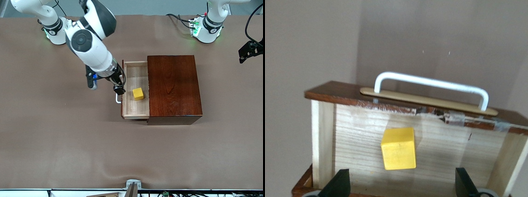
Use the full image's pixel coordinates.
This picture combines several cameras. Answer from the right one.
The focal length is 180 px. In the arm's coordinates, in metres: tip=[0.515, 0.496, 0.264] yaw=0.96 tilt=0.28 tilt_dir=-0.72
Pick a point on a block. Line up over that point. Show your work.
Block: at (398, 148)
Where the gripper would land: (411, 88)
Gap right in the image ≈ -0.014 m
Gap up in the image ≈ -0.041 m
Image right, in the arm's axes = (cos(yaw), sin(yaw)) = (cos(0.96), sin(0.96)) = (0.574, 0.819)
Image up, in the arm's axes = (-sin(yaw), cos(yaw)) = (-0.819, 0.574)
Move = gap right × image right + gap up × image up = -0.014 × (0.574, 0.819) + (-0.041) × (-0.819, 0.574) = (0.026, -0.035) m
Target = tip + move = (0.515, 0.496) + (0.026, -0.035) = (0.541, 0.461) m
Length of the move = √(0.026² + (-0.035)²) = 0.044 m
Lined up already (within 0.02 m)? 0.044 ≥ 0.02, so no
